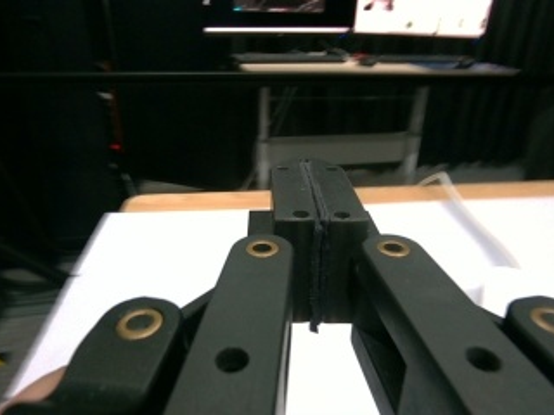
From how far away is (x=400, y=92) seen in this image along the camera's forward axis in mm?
2112

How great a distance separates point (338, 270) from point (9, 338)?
1.460 metres

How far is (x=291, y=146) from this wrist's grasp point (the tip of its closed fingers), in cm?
192.9

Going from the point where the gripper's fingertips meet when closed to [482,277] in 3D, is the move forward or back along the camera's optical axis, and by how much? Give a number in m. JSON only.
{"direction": "forward", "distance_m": 0.240}

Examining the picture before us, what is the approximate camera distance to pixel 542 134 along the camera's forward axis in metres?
1.568

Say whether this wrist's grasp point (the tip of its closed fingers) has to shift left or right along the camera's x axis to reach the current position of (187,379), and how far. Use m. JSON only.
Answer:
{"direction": "left", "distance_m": 0.021}

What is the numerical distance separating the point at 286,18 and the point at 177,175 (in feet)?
3.314

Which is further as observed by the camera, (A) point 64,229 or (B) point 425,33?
(B) point 425,33

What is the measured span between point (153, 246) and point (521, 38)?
8.520 feet

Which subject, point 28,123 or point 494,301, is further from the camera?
point 28,123

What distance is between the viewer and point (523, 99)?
96.61 inches

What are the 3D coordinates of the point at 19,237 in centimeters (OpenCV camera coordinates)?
(-91.9, 10.8, 133.4)

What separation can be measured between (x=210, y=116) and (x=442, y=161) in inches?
67.73

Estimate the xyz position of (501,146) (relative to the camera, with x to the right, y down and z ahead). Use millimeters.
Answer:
(1562, -429, 2603)

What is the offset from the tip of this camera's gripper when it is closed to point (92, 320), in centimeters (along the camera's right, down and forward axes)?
(-15.3, 8.6, 17.9)

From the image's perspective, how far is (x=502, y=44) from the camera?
2199mm

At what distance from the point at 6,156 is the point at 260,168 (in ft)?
3.480

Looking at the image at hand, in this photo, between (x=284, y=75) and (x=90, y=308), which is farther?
(x=284, y=75)

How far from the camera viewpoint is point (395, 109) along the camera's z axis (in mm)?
2157

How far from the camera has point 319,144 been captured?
6.664ft

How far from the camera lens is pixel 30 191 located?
1334 millimetres

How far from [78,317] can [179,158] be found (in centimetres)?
184.7

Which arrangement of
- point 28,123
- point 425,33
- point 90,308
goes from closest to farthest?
point 90,308 → point 28,123 → point 425,33

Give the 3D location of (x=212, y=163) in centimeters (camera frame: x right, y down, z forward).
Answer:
(-34.7, -23.6, 200.9)

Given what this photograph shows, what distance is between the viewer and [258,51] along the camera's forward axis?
1754mm

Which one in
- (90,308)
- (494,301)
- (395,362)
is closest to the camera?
(395,362)

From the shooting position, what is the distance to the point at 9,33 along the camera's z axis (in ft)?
3.829
